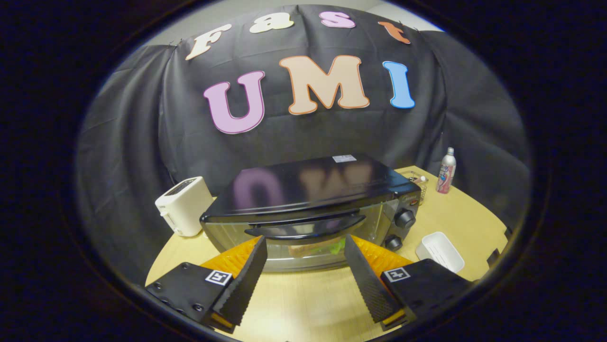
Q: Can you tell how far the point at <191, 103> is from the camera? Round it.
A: I'd estimate 51 centimetres.
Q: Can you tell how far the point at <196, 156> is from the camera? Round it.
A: I'd estimate 62 centimetres.
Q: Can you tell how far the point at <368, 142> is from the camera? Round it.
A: I'd estimate 67 centimetres.
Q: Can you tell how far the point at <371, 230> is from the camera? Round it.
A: I'd estimate 20 centimetres.
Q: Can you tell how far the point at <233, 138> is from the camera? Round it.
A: I'd estimate 60 centimetres.
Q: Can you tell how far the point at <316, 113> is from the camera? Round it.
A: I'd estimate 59 centimetres.
